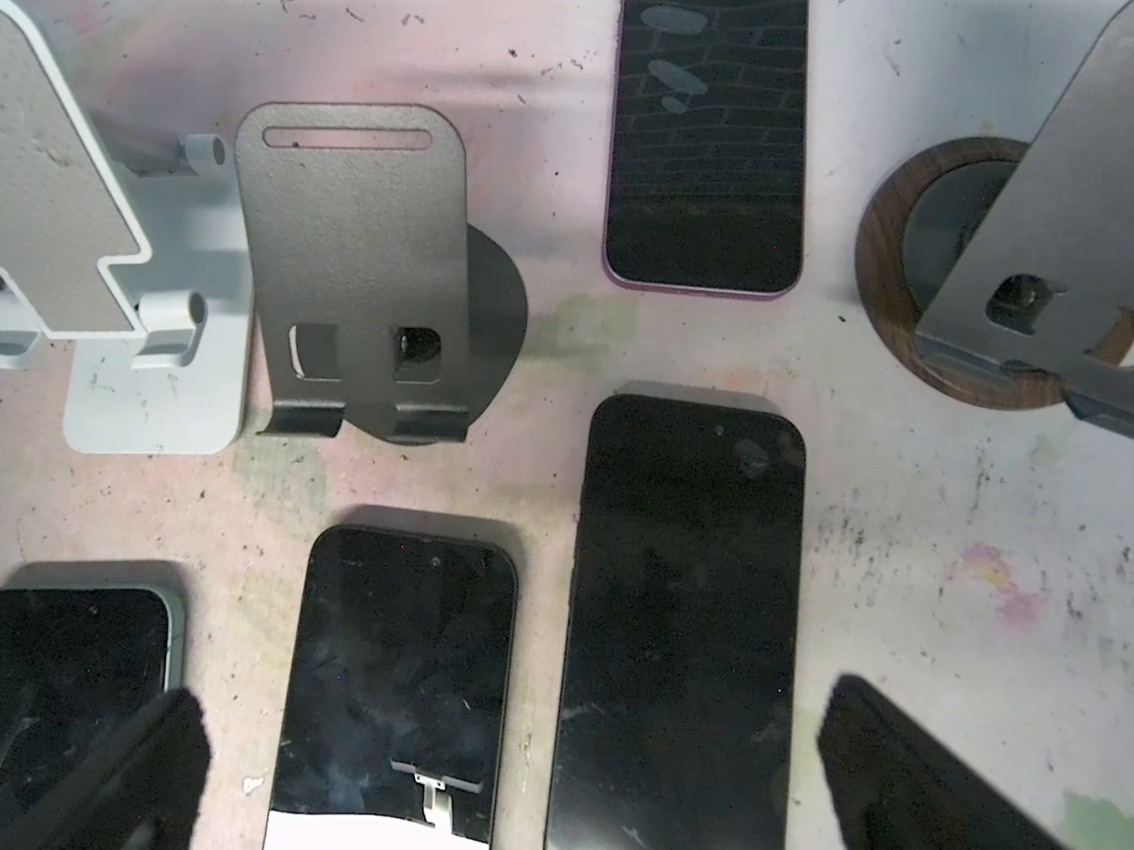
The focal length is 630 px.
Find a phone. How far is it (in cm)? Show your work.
Pixel: (679, 641)
Edges: (566, 640), (794, 652)
Size in pixels = √((794 - 566)² + (652 - 640)²) = 228 px
Real size ≈ 7.1 cm
Depth = focal length × real size / size in pixels = 630 × 7.1 / 228 = 19.6 cm
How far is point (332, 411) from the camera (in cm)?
18.4
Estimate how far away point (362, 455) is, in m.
0.229
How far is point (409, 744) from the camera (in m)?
0.201
